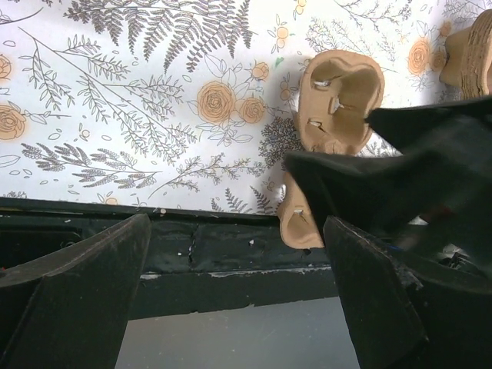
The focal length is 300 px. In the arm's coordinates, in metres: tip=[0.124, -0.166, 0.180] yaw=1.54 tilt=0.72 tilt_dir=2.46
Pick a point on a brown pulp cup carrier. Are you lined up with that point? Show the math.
Brown pulp cup carrier: at (342, 82)
Going straight down, the gripper lands at: (157, 157)
Error right in the image ≈ 0.206 m
Error up in the image ≈ 0.069 m
Image right, in the arm's axes = (cos(yaw), sin(yaw)) = (cos(1.54), sin(1.54)) = (0.031, 1.000)
Image up, in the arm's axes = (-sin(yaw), cos(yaw)) = (-1.000, 0.031)
Move = error right × image right + error up × image up = 0.206 × (0.031, 1.000) + 0.069 × (-1.000, 0.031) = (-0.063, 0.208) m
New position = tip + move = (0.124, -0.166) + (-0.063, 0.208) = (0.061, 0.042) m
Distance to move = √((-0.063)² + 0.208²) = 0.217 m
Lined up (within 0.02 m)? 0.217 ≥ 0.02, so no
